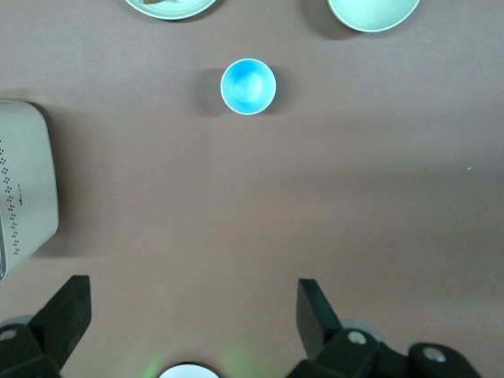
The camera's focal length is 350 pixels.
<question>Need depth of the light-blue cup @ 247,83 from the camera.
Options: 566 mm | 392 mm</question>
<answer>566 mm</answer>
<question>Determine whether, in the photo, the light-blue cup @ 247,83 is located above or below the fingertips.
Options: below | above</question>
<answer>above</answer>
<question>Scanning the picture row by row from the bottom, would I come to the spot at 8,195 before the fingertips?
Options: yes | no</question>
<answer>no</answer>
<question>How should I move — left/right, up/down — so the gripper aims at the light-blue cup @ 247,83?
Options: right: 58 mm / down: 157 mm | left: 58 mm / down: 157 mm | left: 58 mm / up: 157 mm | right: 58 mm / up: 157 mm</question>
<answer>right: 58 mm / up: 157 mm</answer>
